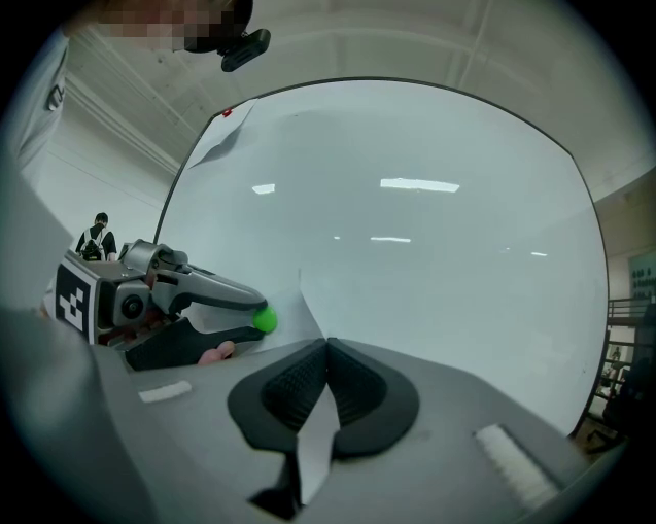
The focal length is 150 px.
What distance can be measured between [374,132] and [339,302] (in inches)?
9.16

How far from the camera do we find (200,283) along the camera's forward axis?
11.6 centimetres

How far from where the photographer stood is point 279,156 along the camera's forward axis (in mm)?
197

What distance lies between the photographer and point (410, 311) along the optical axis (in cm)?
13.6

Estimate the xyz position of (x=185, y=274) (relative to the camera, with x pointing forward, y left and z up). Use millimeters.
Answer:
(112, 128, -12)

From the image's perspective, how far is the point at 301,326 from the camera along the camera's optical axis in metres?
0.151

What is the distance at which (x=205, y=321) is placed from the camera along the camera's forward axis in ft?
0.577

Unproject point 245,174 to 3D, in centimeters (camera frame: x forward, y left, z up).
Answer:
(20.3, 12.6, 13.4)

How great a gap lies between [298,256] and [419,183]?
16.4 centimetres

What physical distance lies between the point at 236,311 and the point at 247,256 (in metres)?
0.068

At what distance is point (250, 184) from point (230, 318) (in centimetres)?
18.4

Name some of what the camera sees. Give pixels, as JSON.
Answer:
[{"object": "person", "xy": [97, 238]}, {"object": "paper", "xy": [304, 456]}]

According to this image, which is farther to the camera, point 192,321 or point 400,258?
point 192,321

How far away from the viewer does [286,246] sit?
0.556ft

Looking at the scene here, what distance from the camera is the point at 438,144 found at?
0.523 ft

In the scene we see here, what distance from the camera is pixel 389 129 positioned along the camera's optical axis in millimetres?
176

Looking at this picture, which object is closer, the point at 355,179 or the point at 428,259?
the point at 428,259

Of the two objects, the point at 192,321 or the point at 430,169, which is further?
the point at 192,321
